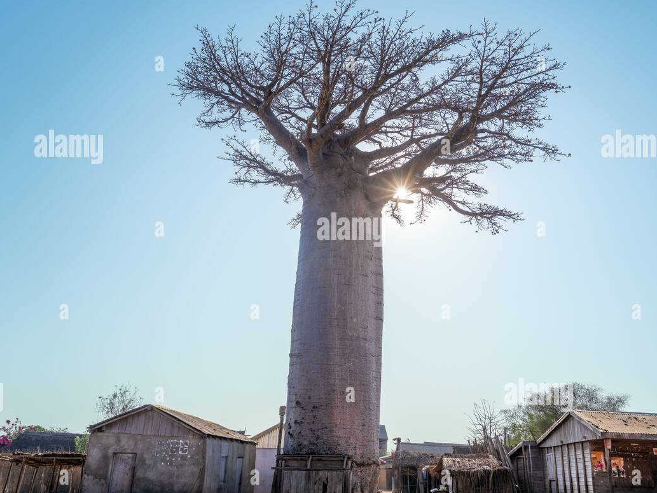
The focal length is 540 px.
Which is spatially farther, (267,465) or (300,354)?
(267,465)

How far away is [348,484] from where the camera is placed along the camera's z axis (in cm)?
607

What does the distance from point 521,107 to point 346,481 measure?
6.00 m

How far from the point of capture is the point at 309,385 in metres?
6.56

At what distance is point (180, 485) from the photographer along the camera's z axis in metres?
12.5

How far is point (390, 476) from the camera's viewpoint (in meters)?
34.7

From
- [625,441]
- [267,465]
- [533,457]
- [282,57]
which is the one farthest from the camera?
[267,465]

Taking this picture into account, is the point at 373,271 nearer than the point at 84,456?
Yes

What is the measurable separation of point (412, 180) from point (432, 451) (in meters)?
33.1

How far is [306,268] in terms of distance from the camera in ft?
23.4

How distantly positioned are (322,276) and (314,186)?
1541 mm

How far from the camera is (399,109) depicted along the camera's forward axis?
8.00 meters

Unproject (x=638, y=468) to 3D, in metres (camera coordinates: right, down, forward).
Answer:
(7.10, 5.08, 12.04)

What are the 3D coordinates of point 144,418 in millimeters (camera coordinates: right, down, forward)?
(-4463, 4166, 13268)

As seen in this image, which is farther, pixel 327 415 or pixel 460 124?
pixel 460 124

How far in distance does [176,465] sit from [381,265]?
8.20 metres

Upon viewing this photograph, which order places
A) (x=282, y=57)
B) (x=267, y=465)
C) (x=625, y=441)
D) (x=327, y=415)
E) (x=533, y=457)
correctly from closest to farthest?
1. (x=327, y=415)
2. (x=282, y=57)
3. (x=625, y=441)
4. (x=533, y=457)
5. (x=267, y=465)

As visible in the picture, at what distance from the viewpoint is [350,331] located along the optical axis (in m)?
6.77

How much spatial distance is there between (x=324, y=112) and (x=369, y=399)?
400cm

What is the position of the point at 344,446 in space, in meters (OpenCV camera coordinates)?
(0.19, 2.37, 6.38)

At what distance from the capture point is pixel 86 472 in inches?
510

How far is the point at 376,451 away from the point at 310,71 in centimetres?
532

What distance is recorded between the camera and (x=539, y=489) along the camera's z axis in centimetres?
1613
